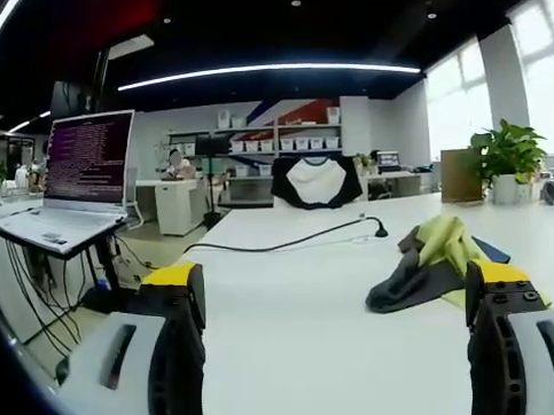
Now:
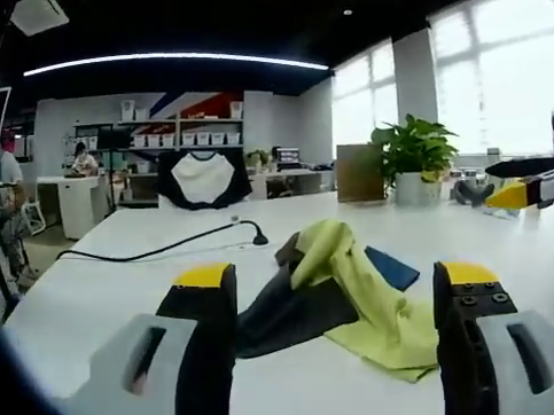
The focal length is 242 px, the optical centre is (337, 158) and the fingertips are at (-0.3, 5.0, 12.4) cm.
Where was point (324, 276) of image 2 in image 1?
[439, 258]
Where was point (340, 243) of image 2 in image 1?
[453, 232]
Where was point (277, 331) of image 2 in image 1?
[410, 294]
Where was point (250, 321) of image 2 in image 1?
[392, 287]
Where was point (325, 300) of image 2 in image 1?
[441, 275]
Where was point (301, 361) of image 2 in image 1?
[426, 315]
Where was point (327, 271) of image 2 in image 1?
[442, 254]
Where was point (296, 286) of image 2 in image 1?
[421, 264]
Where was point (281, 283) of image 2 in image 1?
[410, 262]
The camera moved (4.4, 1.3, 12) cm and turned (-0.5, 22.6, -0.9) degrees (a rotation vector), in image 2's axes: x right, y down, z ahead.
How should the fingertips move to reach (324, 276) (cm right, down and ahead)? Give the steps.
In image 1: (439, 258)
Lens distortion: too large to triangulate
Depth ~ 32.9 cm
Right of the camera ~ -2.0 cm
Down from the camera ~ 17.7 cm
From the fingertips = (right, down, depth) - fingertips = (-2.0, 17.7, 32.9) - (-0.3, 5.0, 12.4) = (-1.7, 12.7, 20.5) cm
Between the fingers? no
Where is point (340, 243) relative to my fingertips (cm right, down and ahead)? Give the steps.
In image 1: (453, 232)
Lens distortion: too large to triangulate
Depth ~ 36.6 cm
Right of the camera ~ 0.4 cm
Down from the camera ~ 13.5 cm
From the fingertips = (right, down, depth) - fingertips = (0.4, 13.5, 36.6) - (-0.3, 5.0, 12.4) = (0.7, 8.5, 24.2) cm
Between the fingers? no
